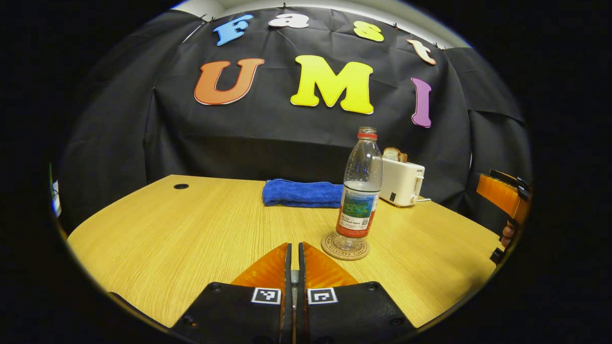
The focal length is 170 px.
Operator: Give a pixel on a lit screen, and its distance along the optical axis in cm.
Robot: I don't see a lit screen.
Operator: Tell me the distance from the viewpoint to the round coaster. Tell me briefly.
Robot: Looks like 22.1 centimetres.
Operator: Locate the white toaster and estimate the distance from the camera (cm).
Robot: (x=402, y=181), 44.0 centimetres
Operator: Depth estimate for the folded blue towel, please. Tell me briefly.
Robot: 43.7 centimetres.
